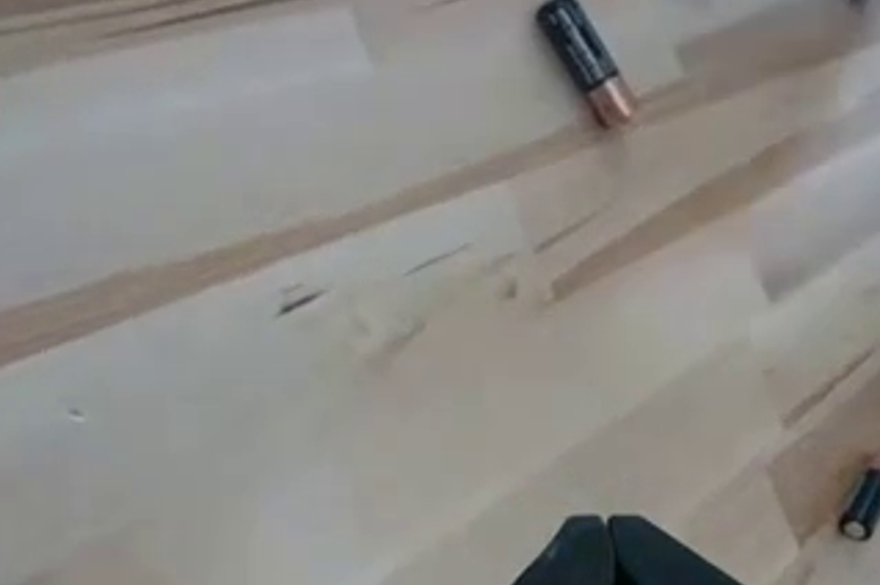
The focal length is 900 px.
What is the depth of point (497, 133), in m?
0.29
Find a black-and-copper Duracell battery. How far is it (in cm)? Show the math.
Location: (564, 20)
Edge pixels: (552, 2), (624, 123)
Size in the image = sqrt((624 - 552)^2 + (123 - 2)^2) = 141 px
Physical size: about 4.8 cm
Distance = focal length * physical size / size in the image = 900 * 4.8 / 141 = 30.6 cm
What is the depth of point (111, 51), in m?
0.22
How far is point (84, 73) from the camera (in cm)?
21.3
